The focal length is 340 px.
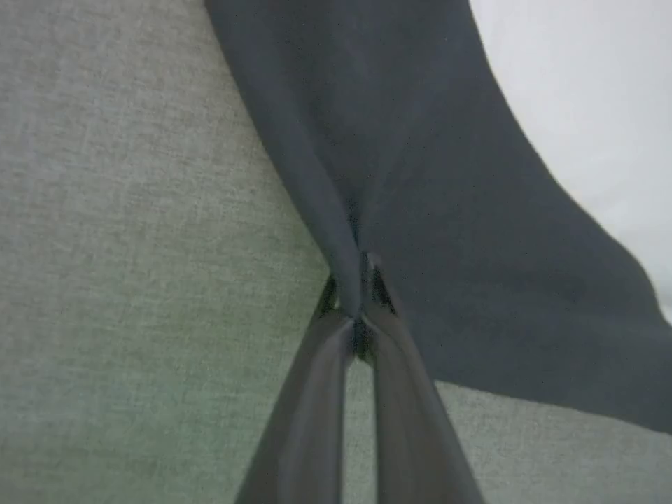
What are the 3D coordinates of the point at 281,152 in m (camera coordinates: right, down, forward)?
(-0.019, -0.035, 0.119)

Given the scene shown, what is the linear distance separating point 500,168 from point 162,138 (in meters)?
0.13

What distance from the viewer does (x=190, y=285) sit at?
0.367ft

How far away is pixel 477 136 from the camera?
0.14 metres

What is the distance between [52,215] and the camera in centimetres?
10.4

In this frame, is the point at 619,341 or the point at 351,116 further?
the point at 619,341

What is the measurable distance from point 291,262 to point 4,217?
0.09 m

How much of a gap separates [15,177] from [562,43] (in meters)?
0.23

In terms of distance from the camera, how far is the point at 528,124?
0.487 feet

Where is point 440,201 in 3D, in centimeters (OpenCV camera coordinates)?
(4.1, -2.0, 13.3)

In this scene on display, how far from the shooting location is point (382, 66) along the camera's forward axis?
12.6 centimetres

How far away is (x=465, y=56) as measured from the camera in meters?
0.14

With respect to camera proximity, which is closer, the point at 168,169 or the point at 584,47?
the point at 168,169

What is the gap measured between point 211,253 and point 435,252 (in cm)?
8.1

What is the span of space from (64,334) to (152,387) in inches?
1.18

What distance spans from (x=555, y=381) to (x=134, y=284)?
17.4 centimetres

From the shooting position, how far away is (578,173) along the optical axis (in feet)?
0.51

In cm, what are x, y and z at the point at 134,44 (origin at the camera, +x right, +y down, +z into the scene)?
(-6.7, -6.9, 11.1)

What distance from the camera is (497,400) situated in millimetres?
145

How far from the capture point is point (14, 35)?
10.3 cm
